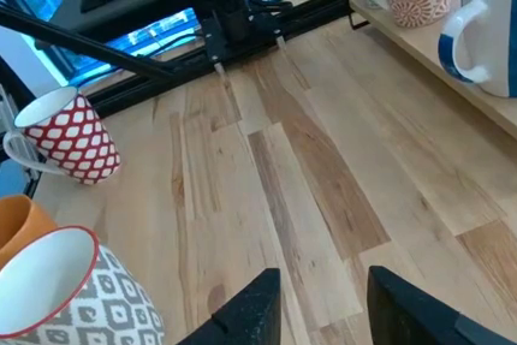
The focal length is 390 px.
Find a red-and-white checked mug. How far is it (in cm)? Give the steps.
Location: (58, 122)
Endpoints: (33, 101), (80, 182)
Size in pixels = sqrt((80 - 33)**2 + (182 - 101)**2) = 94 px
Physical size ~ 11.1 cm
Distance from the camera = focal length * physical size / size in pixels = 390 * 11.1 / 94 = 46.1 cm
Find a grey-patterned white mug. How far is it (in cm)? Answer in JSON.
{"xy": [66, 311], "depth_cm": 23.0}
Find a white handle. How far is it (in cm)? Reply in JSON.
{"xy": [453, 28], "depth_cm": 27.1}
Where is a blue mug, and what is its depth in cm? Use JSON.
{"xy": [506, 25], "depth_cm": 26.5}
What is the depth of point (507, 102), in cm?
31.4
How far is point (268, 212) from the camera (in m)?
0.383
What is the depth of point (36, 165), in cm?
50.7
